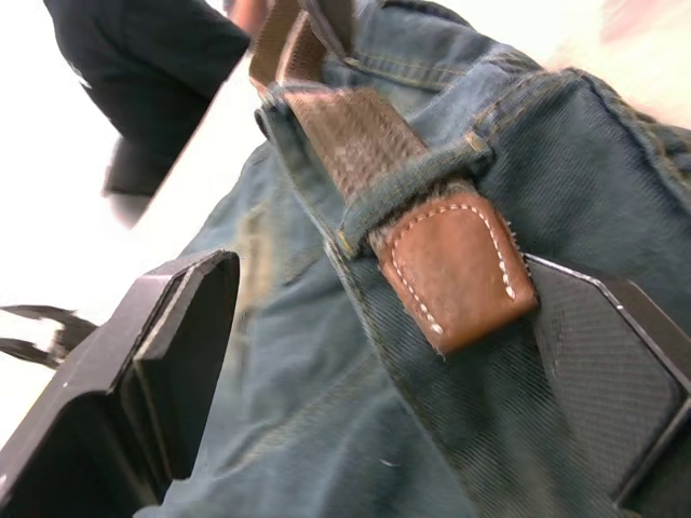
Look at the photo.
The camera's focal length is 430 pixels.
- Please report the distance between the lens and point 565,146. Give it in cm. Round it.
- Maybe 11 cm.
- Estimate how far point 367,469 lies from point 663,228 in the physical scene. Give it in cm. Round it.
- ~9 cm
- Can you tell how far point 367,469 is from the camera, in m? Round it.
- Approximately 0.11 m.
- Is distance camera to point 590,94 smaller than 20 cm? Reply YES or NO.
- YES.
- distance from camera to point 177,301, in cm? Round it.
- Close to 7 cm.
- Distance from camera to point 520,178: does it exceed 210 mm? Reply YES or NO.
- NO.
